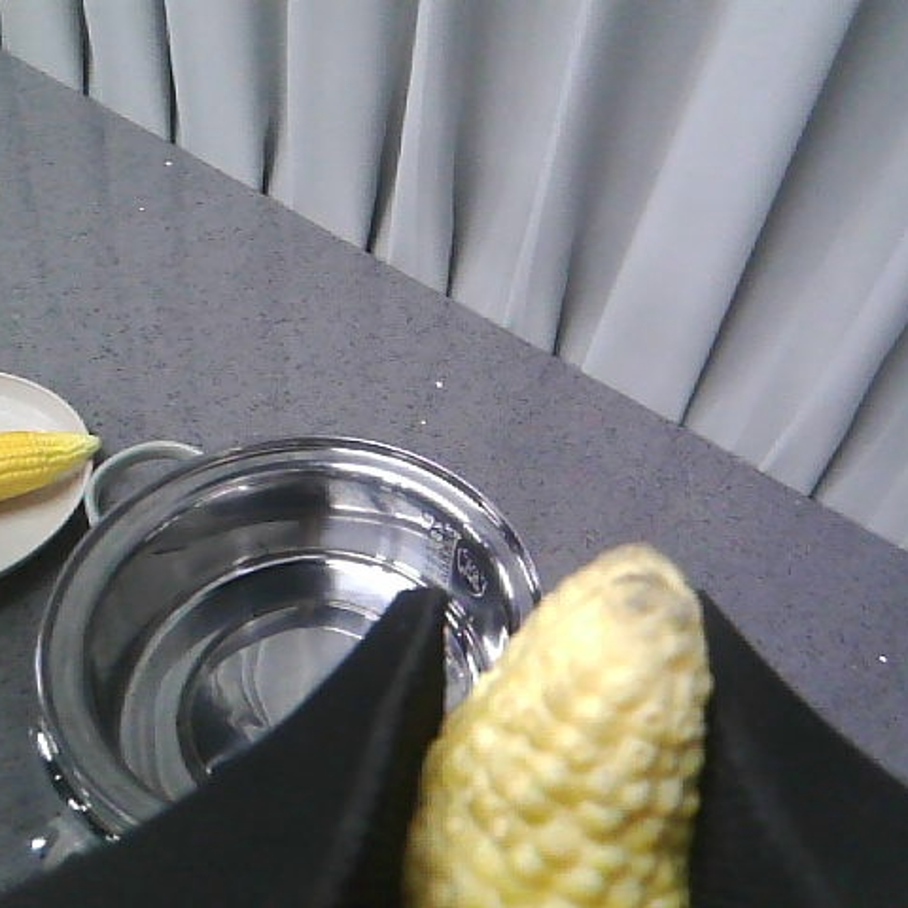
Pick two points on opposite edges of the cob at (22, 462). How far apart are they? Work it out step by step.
True size ~ 3.9 cm
Edges: (18, 432), (26, 492)
Size in pixels = sqrt((26 - 18)**2 + (492 - 432)**2) = 61 px
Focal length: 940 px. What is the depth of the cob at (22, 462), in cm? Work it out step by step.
Distance = focal length * true size / size in pixels = 940 * 3.9 / 61 = 60.1 cm
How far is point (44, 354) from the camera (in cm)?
70.8
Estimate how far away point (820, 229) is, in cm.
67.0
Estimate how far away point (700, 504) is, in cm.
73.7
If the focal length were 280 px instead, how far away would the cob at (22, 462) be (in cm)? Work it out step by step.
Distance = focal length * true size / size in pixels = 280 * 3.9 / 61 = 17.9 cm
